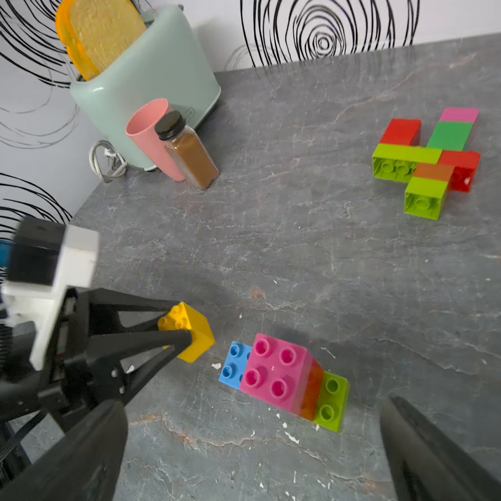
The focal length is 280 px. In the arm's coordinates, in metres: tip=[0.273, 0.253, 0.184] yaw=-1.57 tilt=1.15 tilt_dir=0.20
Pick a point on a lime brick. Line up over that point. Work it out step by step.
Lime brick: at (332, 399)
Going straight down, the gripper lands at: (341, 451)
Gap right in the image ≈ 0.008 m (measured parallel to the ground, though from here the point appears left of the landing spot)
Gap up in the image ≈ 0.024 m
Image right, in the arm's axes = (cos(yaw), sin(yaw)) = (cos(-1.57), sin(-1.57)) = (0.001, -1.000)
Image up, in the arm's axes = (-sin(yaw), cos(yaw)) = (1.000, 0.001)
Move = gap right · image right + gap up · image up = 0.008 · (0.001, -1.000) + 0.024 · (1.000, 0.001) = (0.024, -0.008) m
Goal = tip + move = (0.273, 0.253) + (0.024, -0.008) = (0.297, 0.245) m
Distance to move = √(0.024² + (-0.008)²) = 0.025 m
Lined up to begin with (within 0.02 m)? 0.025 ≥ 0.02, so no
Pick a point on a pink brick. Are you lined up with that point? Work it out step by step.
Pink brick: at (275, 372)
Going straight down, the gripper lands at: (341, 451)
Gap right in the image ≈ -0.011 m
Gap up in the image ≈ 0.027 m
Image right, in the arm's axes = (cos(yaw), sin(yaw)) = (cos(-1.57), sin(-1.57)) = (0.001, -1.000)
Image up, in the arm's axes = (-sin(yaw), cos(yaw)) = (1.000, 0.001)
Move = gap right · image right + gap up · image up = -0.011 · (0.001, -1.000) + 0.027 · (1.000, 0.001) = (0.027, 0.011) m
Goal = tip + move = (0.273, 0.253) + (0.027, 0.011) = (0.300, 0.264) m
Distance to move = √(0.027² + 0.011²) = 0.029 m
Lined up (within 0.02 m)? 0.029 ≥ 0.02, so no
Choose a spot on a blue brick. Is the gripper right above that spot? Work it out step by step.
Blue brick: at (235, 364)
Going straight down, the gripper lands at: (341, 451)
Gap right in the image ≈ -0.065 m
Gap up in the image ≈ 0.051 m
Image right, in the arm's axes = (cos(yaw), sin(yaw)) = (cos(-1.57), sin(-1.57)) = (0.001, -1.000)
Image up, in the arm's axes = (-sin(yaw), cos(yaw)) = (1.000, 0.001)
Move = gap right · image right + gap up · image up = -0.065 · (0.001, -1.000) + 0.051 · (1.000, 0.001) = (0.051, 0.065) m
Goal = tip + move = (0.273, 0.253) + (0.051, 0.065) = (0.324, 0.318) m
Distance to move = √(0.051² + 0.065²) = 0.083 m
Lined up (within 0.02 m)? 0.083 ≥ 0.02, so no
